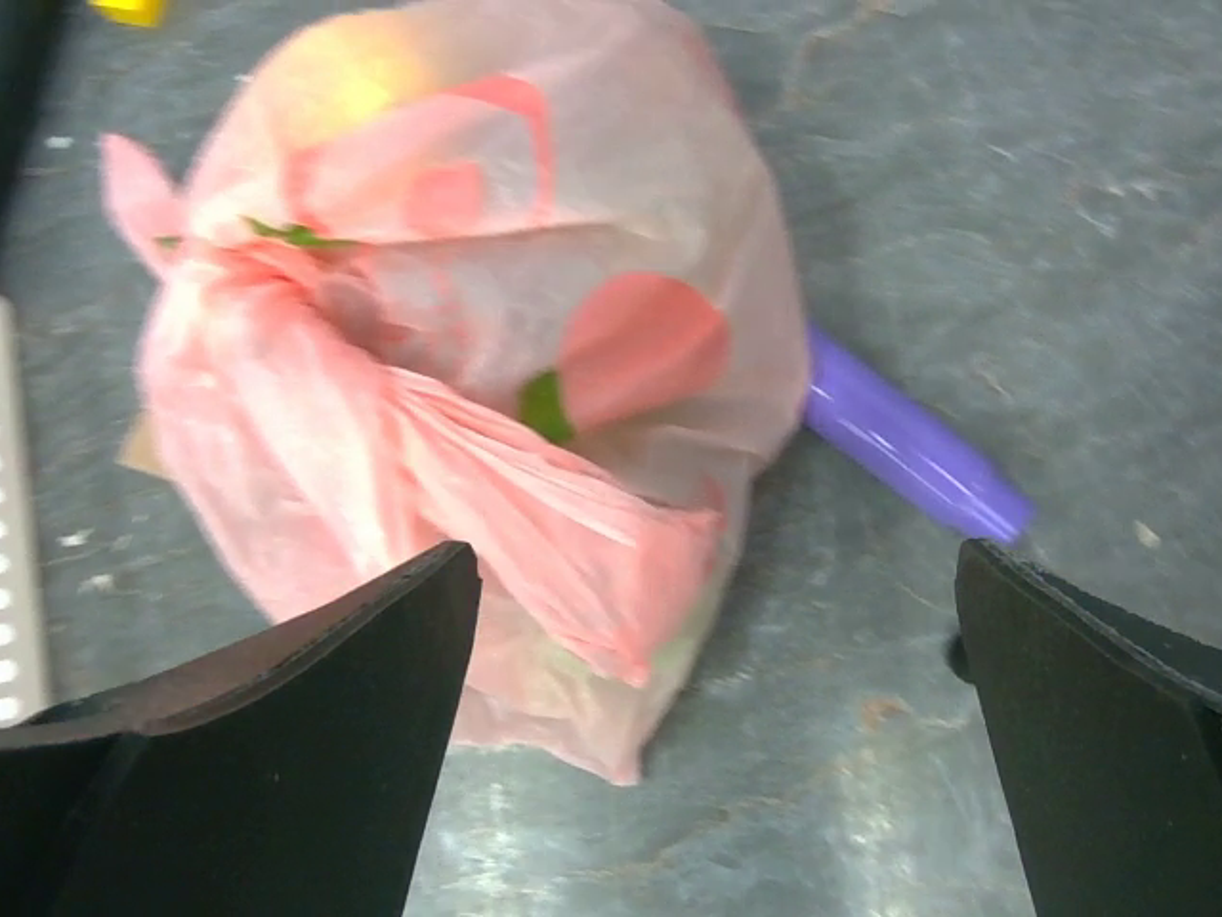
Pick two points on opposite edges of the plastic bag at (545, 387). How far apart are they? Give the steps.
True size: about 21.2 cm
Edge pixels: (161, 459), (805, 340)
Apparent size = sqrt((805 - 161)^2 + (459 - 340)^2) = 655 px
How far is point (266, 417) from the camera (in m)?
0.226
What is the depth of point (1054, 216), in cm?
34.9
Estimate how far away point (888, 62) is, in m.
0.371
